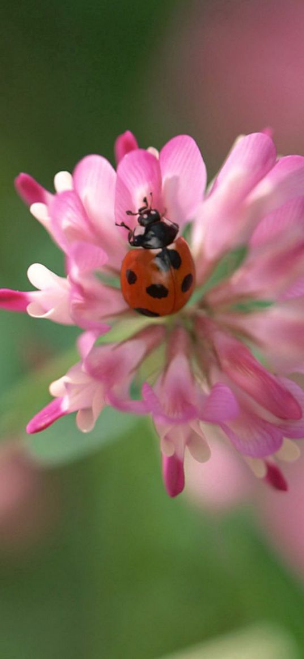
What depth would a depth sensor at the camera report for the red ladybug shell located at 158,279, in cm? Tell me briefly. Estimated at 7.9 centimeters.
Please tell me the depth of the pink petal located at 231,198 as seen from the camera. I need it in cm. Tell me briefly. Approximately 8.6 centimeters.
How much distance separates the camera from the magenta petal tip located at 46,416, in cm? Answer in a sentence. It's 8.2 centimeters away.
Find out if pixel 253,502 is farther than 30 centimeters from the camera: No
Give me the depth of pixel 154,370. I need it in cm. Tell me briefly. Maybe 8.7 centimeters.
